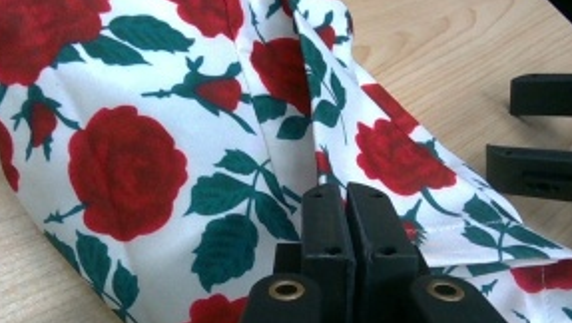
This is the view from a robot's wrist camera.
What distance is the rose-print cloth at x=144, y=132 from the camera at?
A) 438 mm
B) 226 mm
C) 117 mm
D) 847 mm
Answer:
C
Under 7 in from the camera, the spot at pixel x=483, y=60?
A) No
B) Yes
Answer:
A
